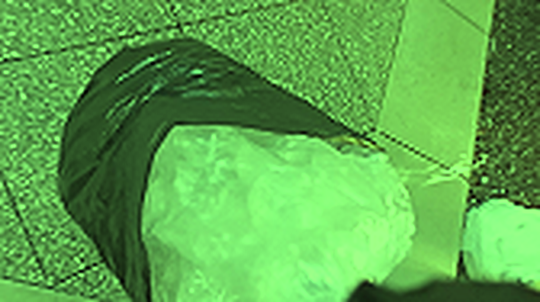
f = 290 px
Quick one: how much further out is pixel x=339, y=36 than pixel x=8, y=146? ~44.6 centimetres
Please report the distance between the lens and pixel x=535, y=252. ~119.6 centimetres
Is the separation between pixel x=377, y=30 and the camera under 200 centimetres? yes
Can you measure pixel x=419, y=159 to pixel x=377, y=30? ~57.7 centimetres
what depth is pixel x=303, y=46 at ~109.3 centimetres
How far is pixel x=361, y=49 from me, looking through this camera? ~119.9 centimetres
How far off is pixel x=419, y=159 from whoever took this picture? ~122.2 centimetres
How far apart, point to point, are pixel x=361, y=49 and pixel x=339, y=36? ~11.3 centimetres
